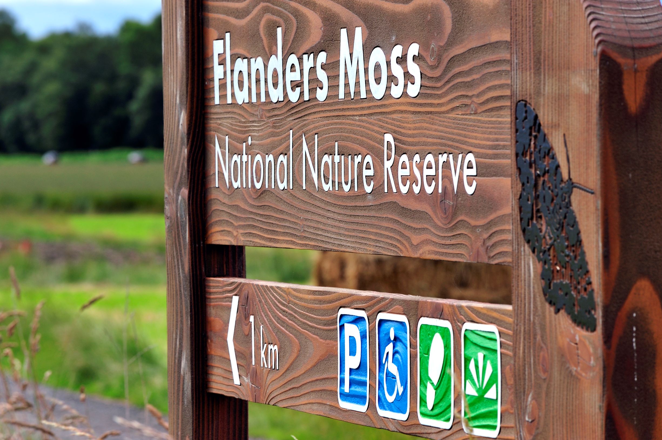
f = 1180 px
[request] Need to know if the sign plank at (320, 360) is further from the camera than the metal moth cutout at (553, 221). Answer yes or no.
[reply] yes
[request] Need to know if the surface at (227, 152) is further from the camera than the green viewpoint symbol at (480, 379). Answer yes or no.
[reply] yes
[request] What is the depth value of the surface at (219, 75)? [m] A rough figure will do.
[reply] roughly 2.26 metres
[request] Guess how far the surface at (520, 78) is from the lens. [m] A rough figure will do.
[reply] roughly 1.71 metres
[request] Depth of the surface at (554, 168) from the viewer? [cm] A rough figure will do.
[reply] roughly 167 centimetres
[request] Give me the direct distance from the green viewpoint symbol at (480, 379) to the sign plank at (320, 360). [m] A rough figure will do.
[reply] roughly 0.35 metres
